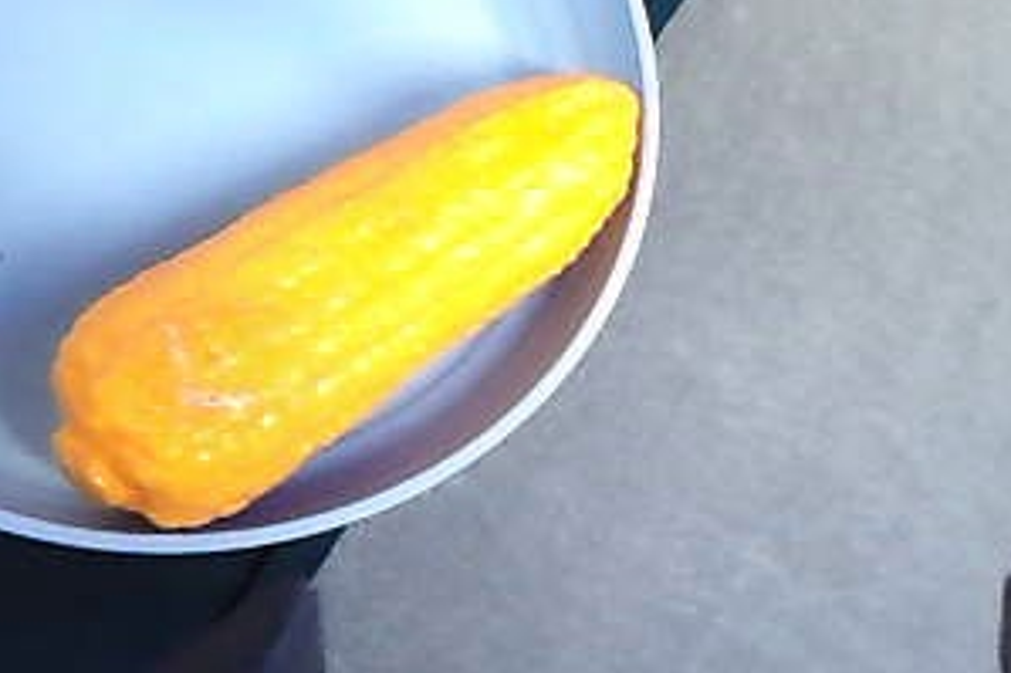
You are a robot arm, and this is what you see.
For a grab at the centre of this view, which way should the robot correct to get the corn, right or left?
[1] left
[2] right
[1]

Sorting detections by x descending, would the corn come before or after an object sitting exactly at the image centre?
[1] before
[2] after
[2]

